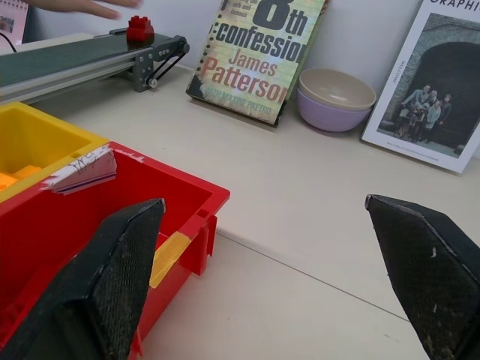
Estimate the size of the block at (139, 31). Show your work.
Physical span ~ 4.4 cm
Opposite edges: (139, 42), (141, 17)
Span in the image = sqrt((141 - 139)**2 + (42 - 17)**2) = 25 px
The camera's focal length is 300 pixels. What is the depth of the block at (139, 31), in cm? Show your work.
Depth = focal length * physical span / span in the image = 300 * 4.4 / 25 = 52.8 cm
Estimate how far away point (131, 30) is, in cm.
52.8
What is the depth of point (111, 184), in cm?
25.8
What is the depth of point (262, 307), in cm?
24.4
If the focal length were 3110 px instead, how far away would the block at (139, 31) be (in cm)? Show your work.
Depth = focal length * physical span / span in the image = 3110 * 4.4 / 25 = 547.4 cm
